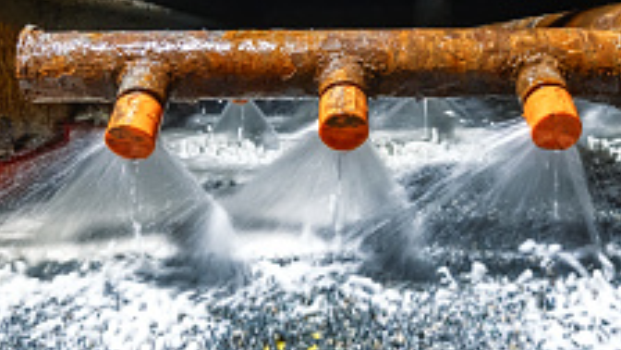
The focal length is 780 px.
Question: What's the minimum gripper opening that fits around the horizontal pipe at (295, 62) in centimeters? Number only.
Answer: 9.3

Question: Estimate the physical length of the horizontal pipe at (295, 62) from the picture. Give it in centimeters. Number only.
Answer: 90.0

